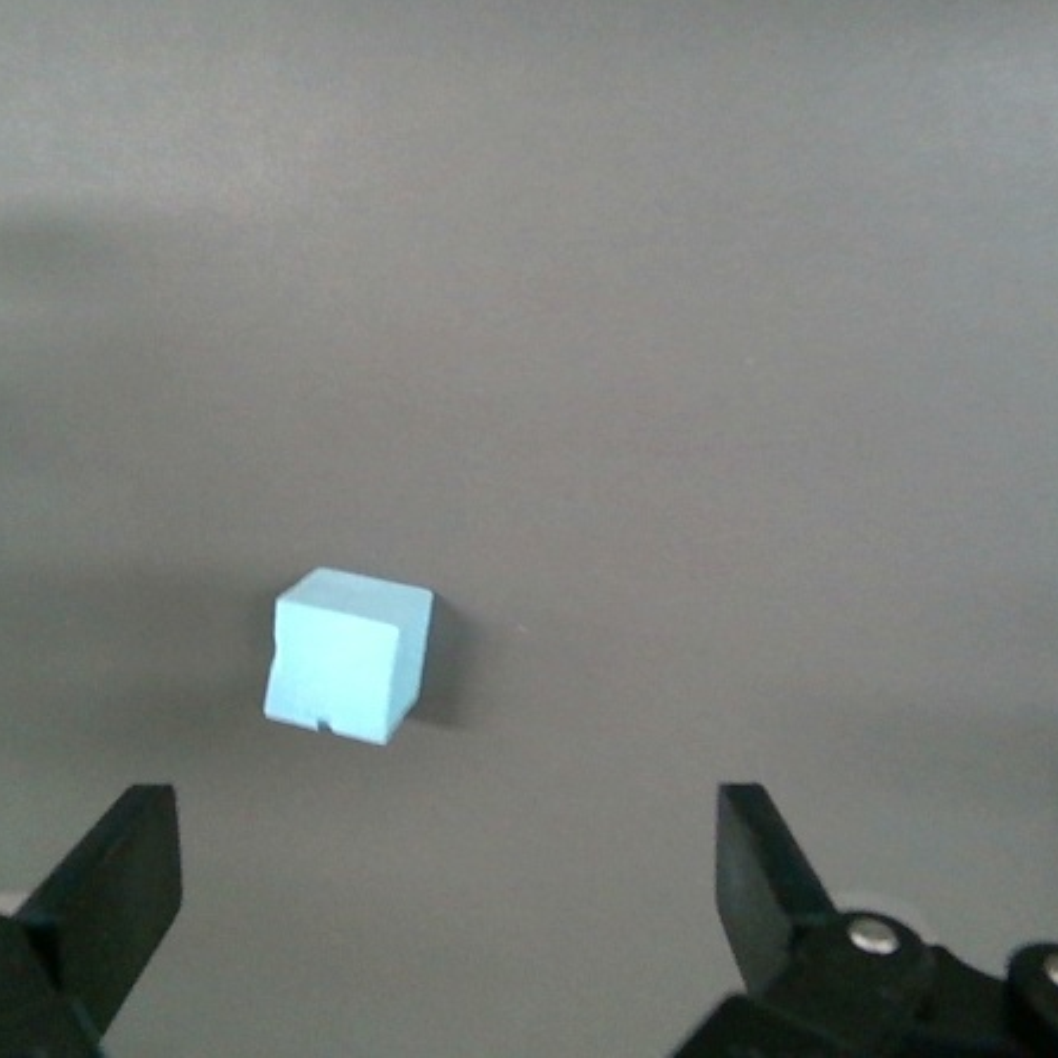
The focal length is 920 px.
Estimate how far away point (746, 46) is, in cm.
40.8
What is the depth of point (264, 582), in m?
0.487
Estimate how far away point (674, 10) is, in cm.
41.0
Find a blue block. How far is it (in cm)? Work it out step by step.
Position in the image: (349, 632)
Endpoints: (331, 730), (361, 576)
Size in the image = sqrt((361 - 331)^2 + (730 - 576)^2) = 157 px
Real size ≈ 7.8 cm
Depth = focal length * real size / size in the image = 920 * 7.8 / 157 = 45.7 cm
